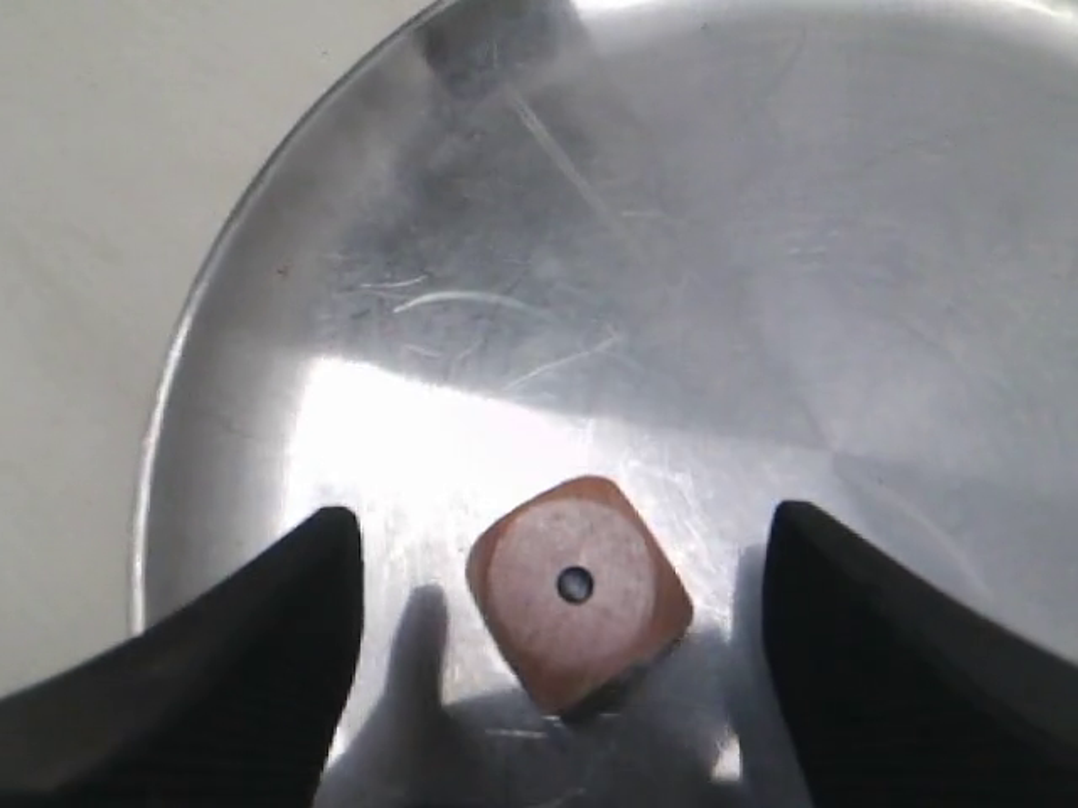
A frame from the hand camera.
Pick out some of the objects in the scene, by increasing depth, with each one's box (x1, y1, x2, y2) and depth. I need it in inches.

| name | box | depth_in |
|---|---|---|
| brown cube | [467, 476, 692, 714] | 5.0 |
| round metal plate | [133, 0, 1078, 806] | 6.8 |

